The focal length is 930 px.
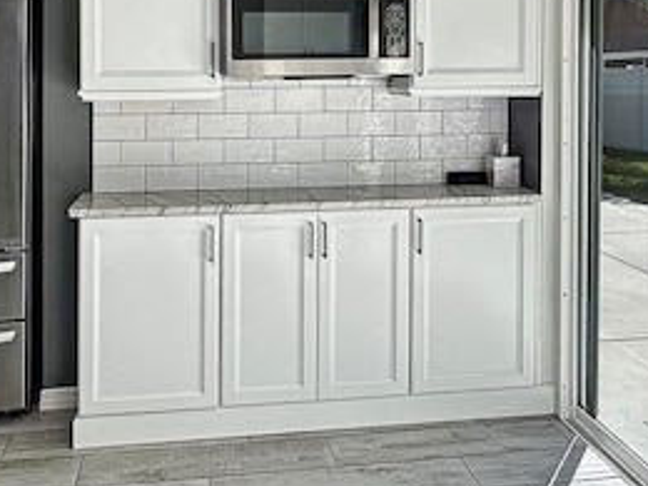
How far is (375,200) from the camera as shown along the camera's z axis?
3.67 meters

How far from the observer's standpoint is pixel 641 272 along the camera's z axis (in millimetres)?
3453

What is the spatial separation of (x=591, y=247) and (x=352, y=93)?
1.21 m

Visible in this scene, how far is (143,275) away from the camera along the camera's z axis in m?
3.52

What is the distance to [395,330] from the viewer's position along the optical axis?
3.76 metres

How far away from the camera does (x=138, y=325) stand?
3544 millimetres

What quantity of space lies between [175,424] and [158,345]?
325 mm

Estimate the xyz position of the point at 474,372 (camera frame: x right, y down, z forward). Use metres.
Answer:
(0.61, 0.52, 3.87)

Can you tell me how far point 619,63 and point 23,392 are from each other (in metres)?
2.68

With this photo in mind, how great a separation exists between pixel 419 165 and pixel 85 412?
179cm

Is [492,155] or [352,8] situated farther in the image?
[492,155]

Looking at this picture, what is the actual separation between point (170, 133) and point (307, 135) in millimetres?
604

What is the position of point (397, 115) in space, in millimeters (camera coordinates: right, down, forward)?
(326, -575, 4161)

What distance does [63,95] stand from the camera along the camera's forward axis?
12.7 ft

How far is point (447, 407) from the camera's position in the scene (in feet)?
12.7

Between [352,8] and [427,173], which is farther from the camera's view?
[427,173]

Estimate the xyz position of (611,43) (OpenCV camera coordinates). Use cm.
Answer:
(111, -78, 361)

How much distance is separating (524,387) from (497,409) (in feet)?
0.49

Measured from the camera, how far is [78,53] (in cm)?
385

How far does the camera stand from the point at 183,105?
3970mm
